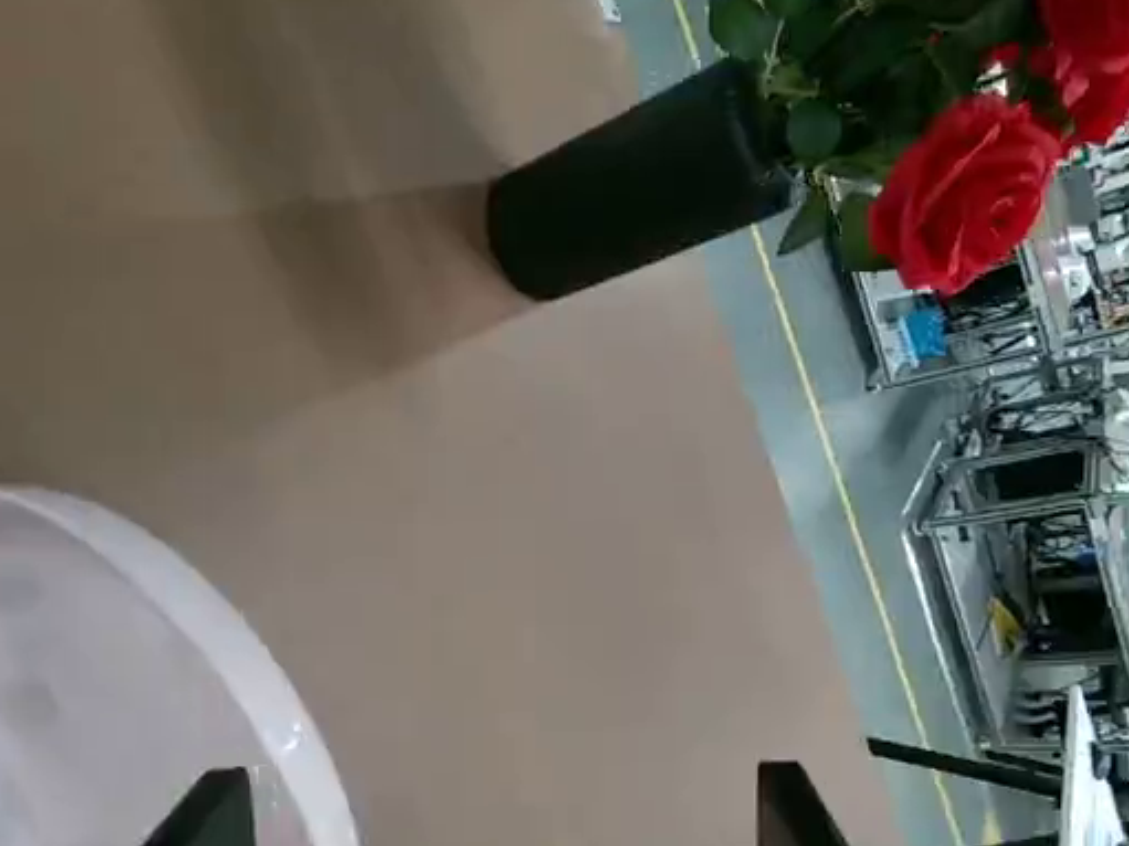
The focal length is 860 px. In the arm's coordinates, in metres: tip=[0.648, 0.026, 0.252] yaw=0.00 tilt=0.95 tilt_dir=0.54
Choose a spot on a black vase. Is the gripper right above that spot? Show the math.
Black vase: at (637, 182)
Going straight down, the gripper lands at: (168, 763)
Gap right in the picture ≈ 0.242 m
Gap up in the picture ≈ 0.327 m
Picture right, in the arm's axes = (cos(yaw), sin(yaw)) = (cos(0.00), sin(0.00)) = (1.000, 0.000)
Picture up, in the arm's axes = (-sin(yaw), cos(yaw)) = (0.000, 1.000)
Move = gap right * picture right + gap up * picture up = 0.242 * (1.000, 0.000) + 0.327 * (0.000, 1.000) = (0.242, 0.327) m
Goal = tip + move = (0.648, 0.026) + (0.242, 0.327) = (0.890, 0.353) m
Distance to move = sqrt(0.242^2 + 0.327^2) = 0.407 m
Lined up (within 0.02 m)? 0.407 >= 0.02, so no
